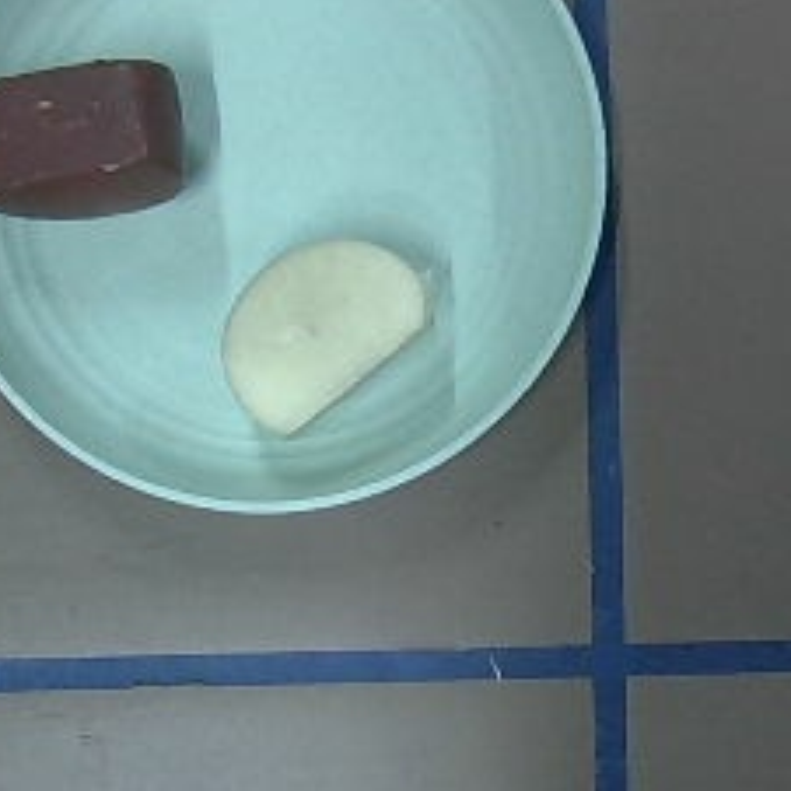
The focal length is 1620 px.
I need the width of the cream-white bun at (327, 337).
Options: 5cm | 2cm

5cm

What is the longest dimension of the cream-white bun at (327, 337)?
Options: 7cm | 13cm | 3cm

7cm

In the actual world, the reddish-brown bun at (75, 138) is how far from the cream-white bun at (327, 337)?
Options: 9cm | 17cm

9cm

